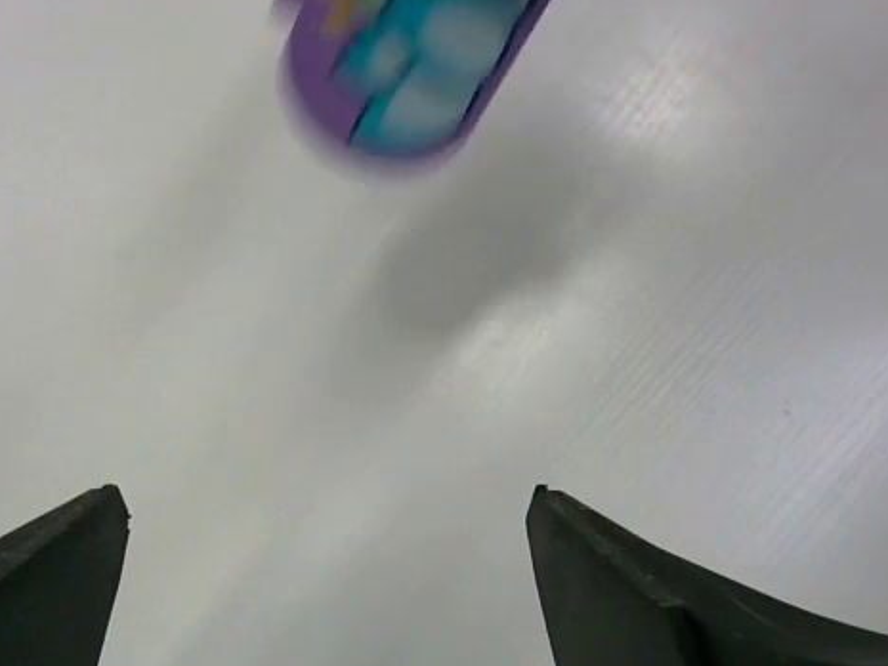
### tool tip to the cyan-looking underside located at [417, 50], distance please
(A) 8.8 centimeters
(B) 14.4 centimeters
A

